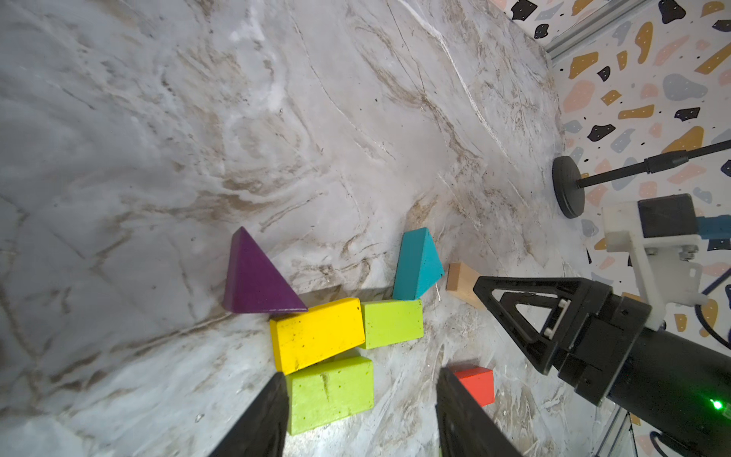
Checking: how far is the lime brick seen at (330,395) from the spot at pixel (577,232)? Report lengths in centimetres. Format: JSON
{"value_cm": 57.4}

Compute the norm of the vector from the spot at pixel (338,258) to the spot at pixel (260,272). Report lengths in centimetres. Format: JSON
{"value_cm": 7.1}

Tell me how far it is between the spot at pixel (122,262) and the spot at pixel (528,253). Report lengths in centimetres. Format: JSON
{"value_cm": 44.0}

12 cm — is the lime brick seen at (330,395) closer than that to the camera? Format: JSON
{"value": false}

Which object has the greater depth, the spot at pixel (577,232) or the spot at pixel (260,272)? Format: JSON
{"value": "spot at pixel (577,232)"}

